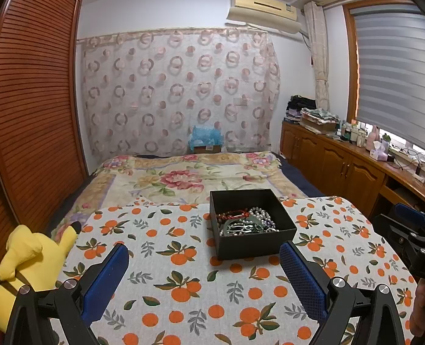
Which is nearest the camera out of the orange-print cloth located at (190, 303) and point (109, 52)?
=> The orange-print cloth located at (190, 303)
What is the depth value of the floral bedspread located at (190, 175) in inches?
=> 48.3 inches
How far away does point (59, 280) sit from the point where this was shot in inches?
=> 7.6 inches
